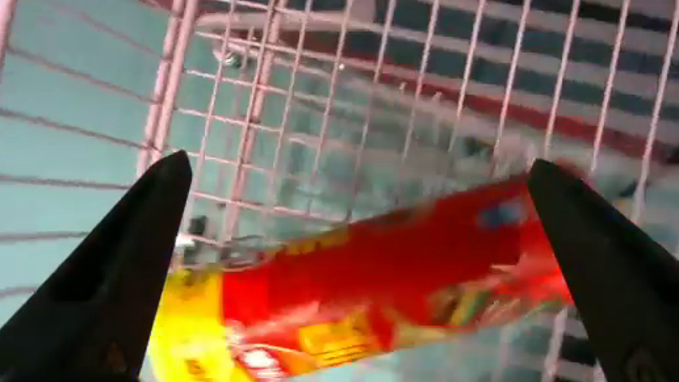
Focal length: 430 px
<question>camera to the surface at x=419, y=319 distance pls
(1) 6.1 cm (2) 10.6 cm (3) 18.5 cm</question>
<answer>(3)</answer>
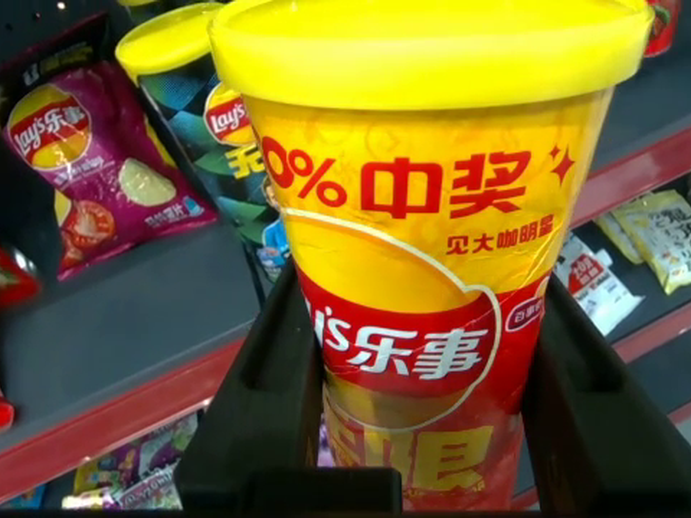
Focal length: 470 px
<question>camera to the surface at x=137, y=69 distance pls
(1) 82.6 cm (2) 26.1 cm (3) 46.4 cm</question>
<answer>(2)</answer>
